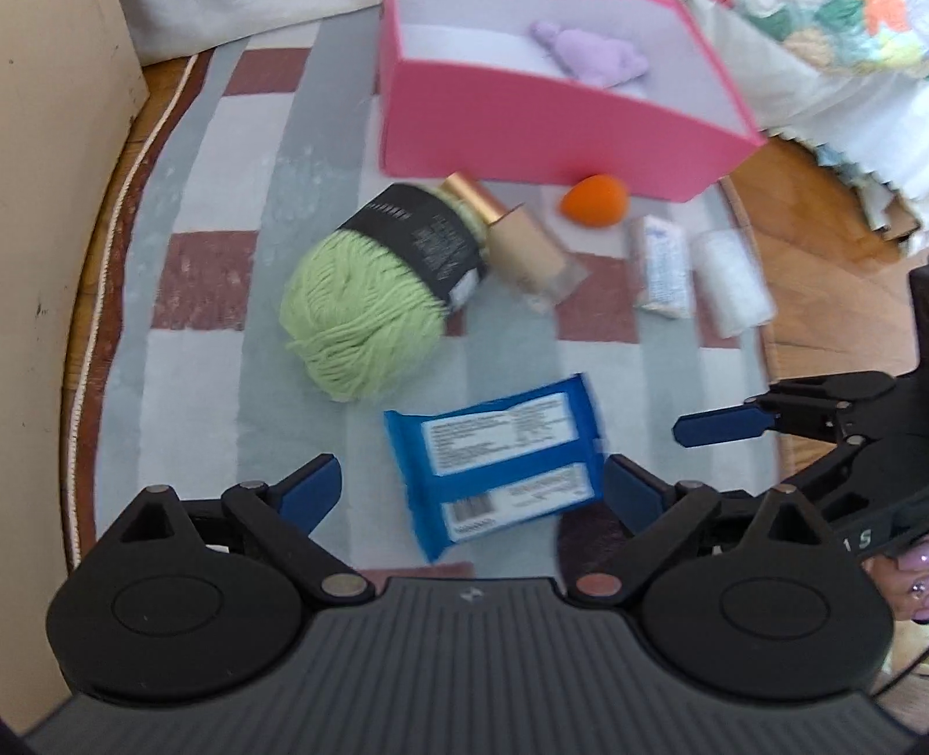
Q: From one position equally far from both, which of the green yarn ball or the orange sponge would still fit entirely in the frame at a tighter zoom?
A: the orange sponge
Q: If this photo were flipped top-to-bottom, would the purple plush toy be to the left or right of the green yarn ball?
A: right
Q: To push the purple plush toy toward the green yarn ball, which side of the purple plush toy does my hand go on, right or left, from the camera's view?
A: right
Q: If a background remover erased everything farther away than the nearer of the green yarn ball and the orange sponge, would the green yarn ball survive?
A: yes
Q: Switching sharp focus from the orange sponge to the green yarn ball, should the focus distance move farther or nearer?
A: nearer
